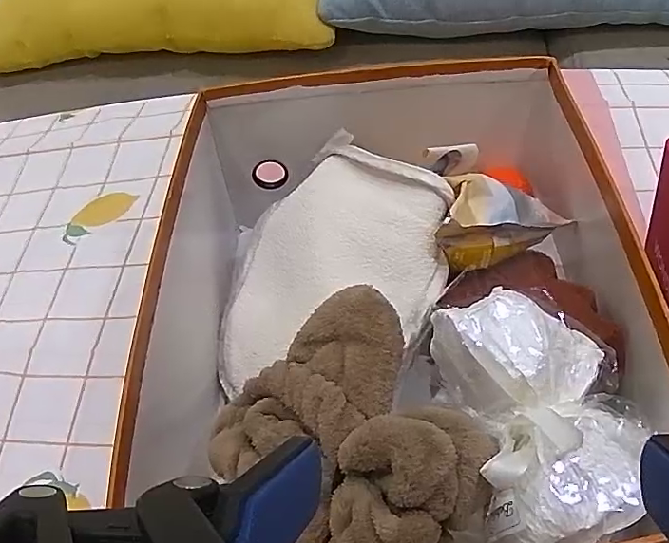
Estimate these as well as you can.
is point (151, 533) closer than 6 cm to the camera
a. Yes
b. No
b

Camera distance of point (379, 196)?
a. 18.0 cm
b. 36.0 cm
b

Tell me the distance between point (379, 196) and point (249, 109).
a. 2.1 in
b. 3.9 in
b

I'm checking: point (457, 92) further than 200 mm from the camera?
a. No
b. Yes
b

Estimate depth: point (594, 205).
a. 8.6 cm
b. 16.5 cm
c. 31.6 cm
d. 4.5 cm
c

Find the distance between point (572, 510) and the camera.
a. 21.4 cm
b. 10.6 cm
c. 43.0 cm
a

